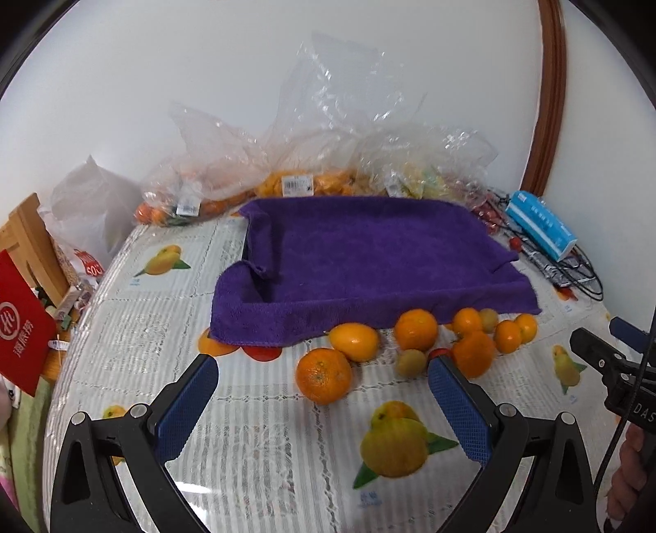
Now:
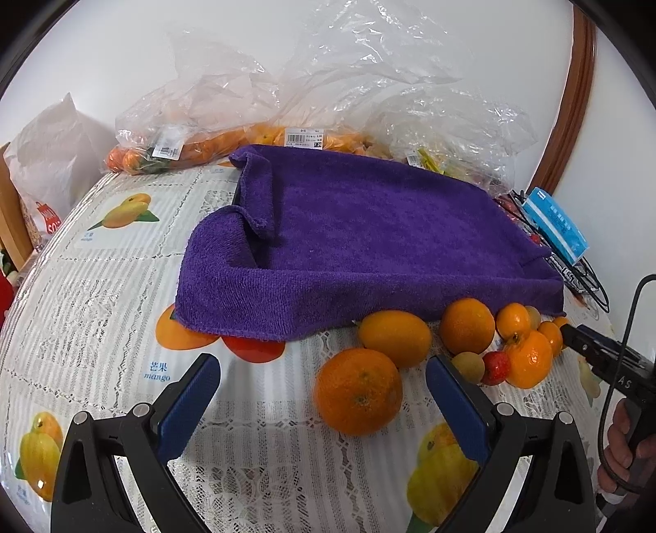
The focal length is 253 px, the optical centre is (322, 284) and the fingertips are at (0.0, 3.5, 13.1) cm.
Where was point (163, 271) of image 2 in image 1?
[199, 306]
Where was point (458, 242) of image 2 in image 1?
[427, 259]
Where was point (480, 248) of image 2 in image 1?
[450, 261]
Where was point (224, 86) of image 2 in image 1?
[224, 156]
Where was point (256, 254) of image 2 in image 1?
[261, 291]
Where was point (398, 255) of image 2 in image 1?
[369, 279]
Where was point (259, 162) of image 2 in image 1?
[260, 218]
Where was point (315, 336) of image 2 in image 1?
[302, 343]
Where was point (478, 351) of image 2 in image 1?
[423, 349]
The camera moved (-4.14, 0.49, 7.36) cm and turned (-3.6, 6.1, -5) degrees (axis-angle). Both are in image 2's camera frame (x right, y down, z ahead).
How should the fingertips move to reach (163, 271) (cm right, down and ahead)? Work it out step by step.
Same point in image 1: (199, 306)
Lens distortion: too large to triangulate
Depth ~ 15.7 cm
Right of the camera ~ -11.5 cm
Down from the camera ~ -0.9 cm
From the fingertips = (right, down, depth) - fingertips = (-11.5, -0.9, 15.7) - (0.0, 3.5, 13.1) = (-11.5, -4.4, 2.6) cm
Between the fingers? no
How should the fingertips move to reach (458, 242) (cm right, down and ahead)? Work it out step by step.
Same point in image 1: (427, 259)
Lens distortion: too large to triangulate
Depth ~ 24.5 cm
Right of the camera ~ 14.7 cm
Down from the camera ~ -4.6 cm
From the fingertips = (right, down, depth) - fingertips = (14.7, -4.6, 24.5) - (0.0, 3.5, 13.1) = (14.7, -8.1, 11.4) cm
Between the fingers? no
